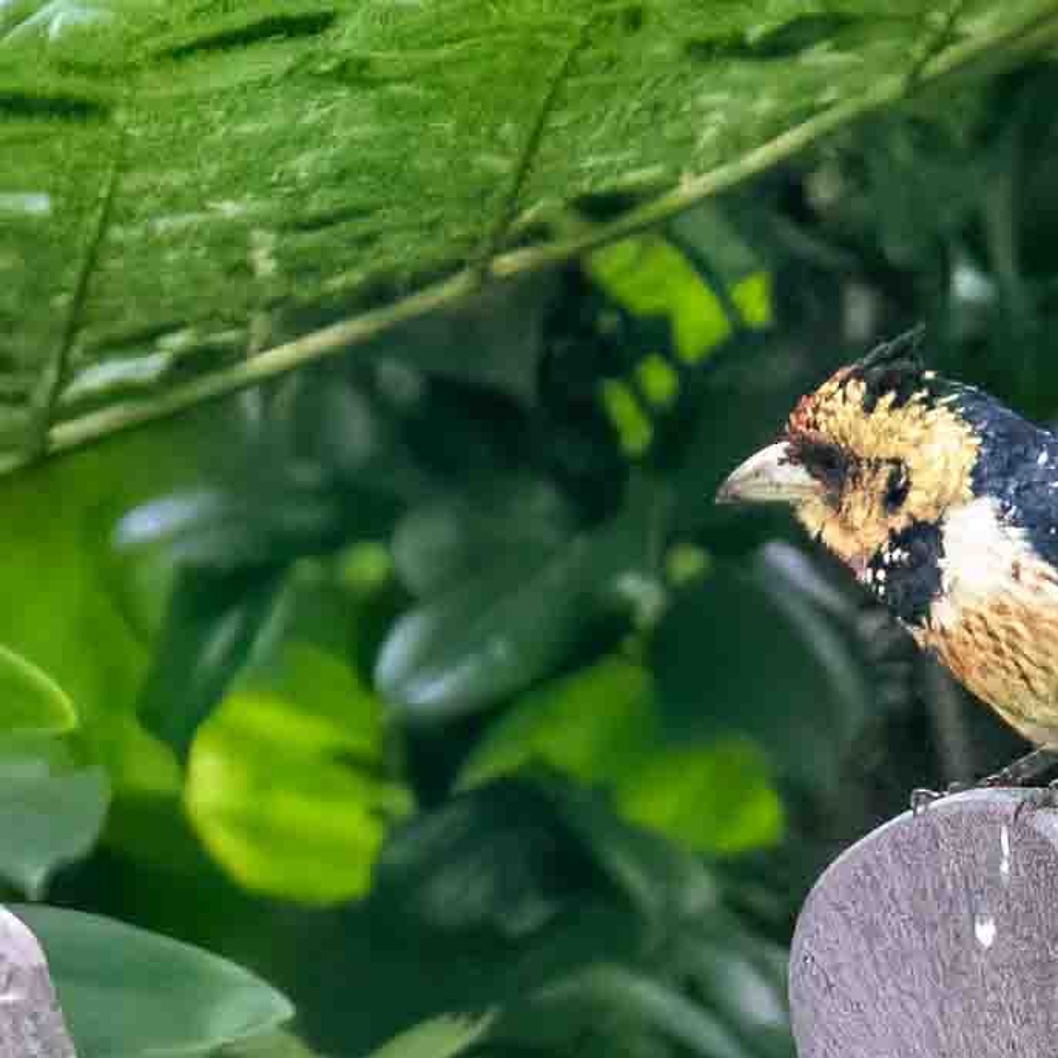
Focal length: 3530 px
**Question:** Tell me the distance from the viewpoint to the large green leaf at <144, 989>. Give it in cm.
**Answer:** 94.2 cm.

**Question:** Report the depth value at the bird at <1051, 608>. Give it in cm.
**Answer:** 88.2 cm.

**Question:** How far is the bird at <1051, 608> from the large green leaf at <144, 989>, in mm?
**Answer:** 265 mm.

